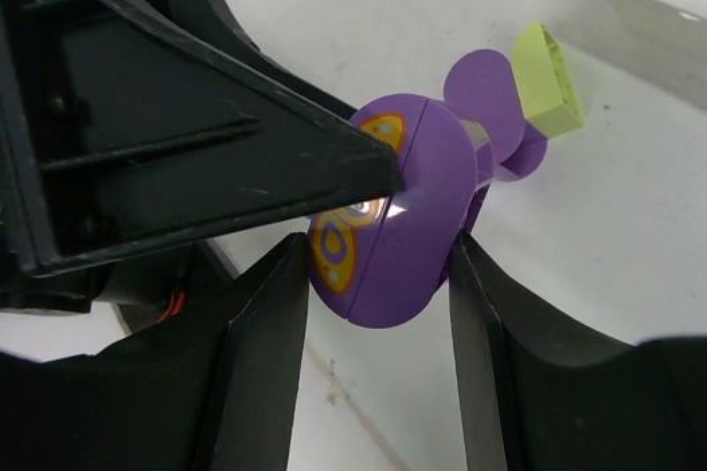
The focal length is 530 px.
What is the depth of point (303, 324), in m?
0.135
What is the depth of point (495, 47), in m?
0.302
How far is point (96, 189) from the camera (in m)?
0.130
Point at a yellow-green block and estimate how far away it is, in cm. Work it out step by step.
Location: (547, 95)
Opposite edges: (526, 30), (559, 135)
Size in pixels = √((559 − 526)² + (135 − 30)²) = 110 px
Actual size ≈ 5.4 cm
Depth = focal length × actual size ÷ size in pixels = 530 × 5.4 ÷ 110 = 26.0 cm
